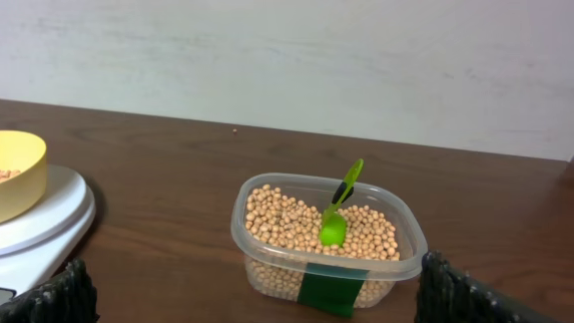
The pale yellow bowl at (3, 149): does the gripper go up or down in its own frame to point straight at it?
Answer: down
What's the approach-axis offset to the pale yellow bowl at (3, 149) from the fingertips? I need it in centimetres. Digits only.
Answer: 24.9
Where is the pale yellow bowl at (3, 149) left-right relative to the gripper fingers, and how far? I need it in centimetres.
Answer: 26.3 to the left
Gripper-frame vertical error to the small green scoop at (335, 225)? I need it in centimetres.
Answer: 9.0 down
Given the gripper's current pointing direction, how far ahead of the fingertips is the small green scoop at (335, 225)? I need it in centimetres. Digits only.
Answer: 18.0
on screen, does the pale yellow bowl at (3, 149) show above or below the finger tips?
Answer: above
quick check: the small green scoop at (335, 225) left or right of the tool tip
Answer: right
